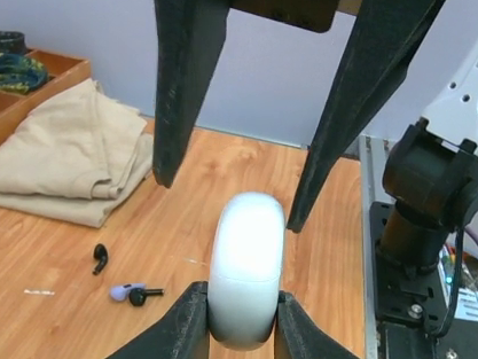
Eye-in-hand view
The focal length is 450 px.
The white round charging case at <244, 263>, length end to end? Answer in inches.
1.8 inches

Find the true width of the white round charging case at <244, 263>. Answer in inches.
0.8 inches

